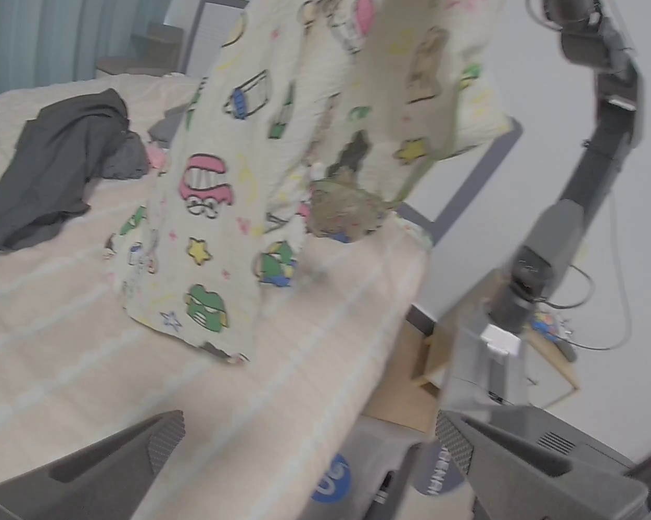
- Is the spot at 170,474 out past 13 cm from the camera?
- Yes.
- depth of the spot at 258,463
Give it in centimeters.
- 23 cm.
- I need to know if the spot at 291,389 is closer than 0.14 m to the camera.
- No.
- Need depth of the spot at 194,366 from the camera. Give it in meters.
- 0.27 m.
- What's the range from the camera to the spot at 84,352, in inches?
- 9 in.
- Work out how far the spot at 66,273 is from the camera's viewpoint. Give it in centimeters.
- 26 cm.
